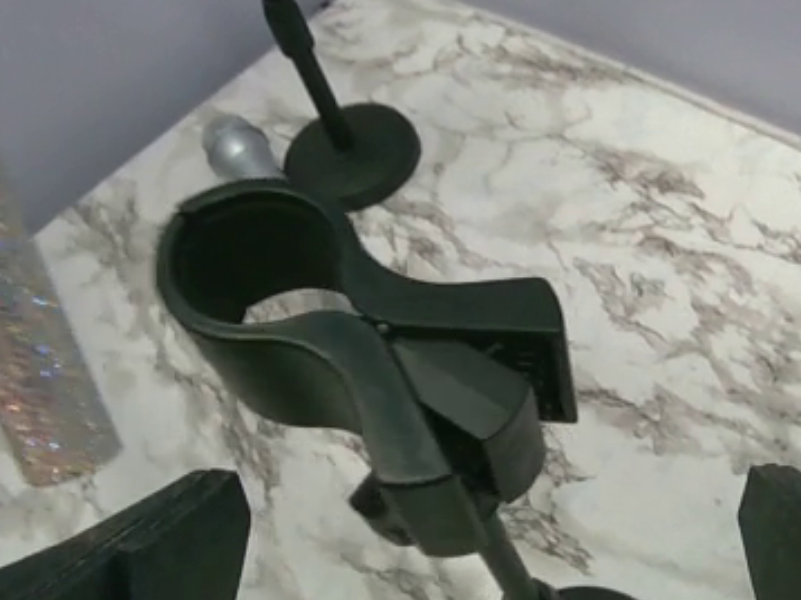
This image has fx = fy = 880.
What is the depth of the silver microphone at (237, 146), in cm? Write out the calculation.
Physical size ≈ 5.1 cm
Edge pixels: (204, 148), (269, 145)
Size in pixels = √((269 − 204)² + (148 − 145)²) = 65 px
Depth = focal length × physical size / size in pixels = 880 × 5.1 / 65 = 69.0 cm
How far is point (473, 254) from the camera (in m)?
0.621
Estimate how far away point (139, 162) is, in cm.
74.7
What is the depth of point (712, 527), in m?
0.480
